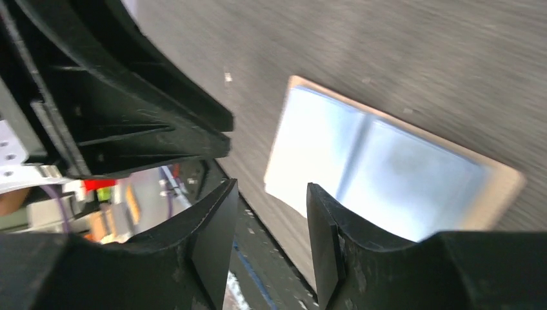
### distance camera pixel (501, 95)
Approx. 13.2 cm

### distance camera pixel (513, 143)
Approx. 13.1 cm

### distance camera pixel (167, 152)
Approx. 16.8 cm

